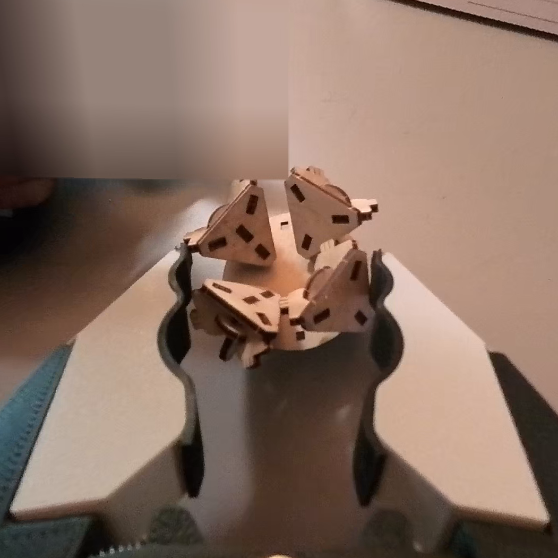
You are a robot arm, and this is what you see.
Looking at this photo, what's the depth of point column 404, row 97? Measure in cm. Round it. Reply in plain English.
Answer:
The distance between the lens and point column 404, row 97 is 22 cm.
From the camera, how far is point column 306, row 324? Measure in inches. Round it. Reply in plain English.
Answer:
Seen from the camera, point column 306, row 324 lies at a depth of 5 in.
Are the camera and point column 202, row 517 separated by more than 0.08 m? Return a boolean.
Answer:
True
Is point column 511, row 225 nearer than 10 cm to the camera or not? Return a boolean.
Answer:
False
